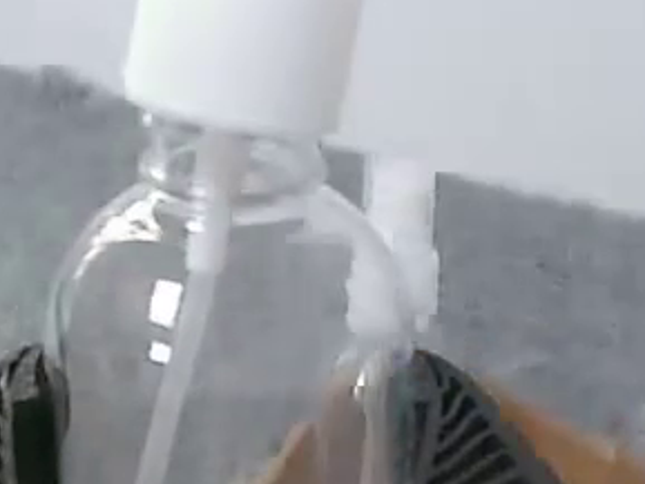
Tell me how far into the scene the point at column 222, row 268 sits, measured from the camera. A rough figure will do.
4 inches
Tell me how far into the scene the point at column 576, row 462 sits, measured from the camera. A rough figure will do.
14 inches
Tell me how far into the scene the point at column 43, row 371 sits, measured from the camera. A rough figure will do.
5 inches
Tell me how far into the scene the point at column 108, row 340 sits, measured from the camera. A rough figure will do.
5 inches
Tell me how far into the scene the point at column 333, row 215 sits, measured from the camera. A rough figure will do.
5 inches
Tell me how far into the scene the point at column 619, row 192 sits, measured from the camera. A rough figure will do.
21 inches
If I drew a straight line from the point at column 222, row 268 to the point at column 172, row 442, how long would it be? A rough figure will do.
1 inch
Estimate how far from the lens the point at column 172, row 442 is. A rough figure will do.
5 inches
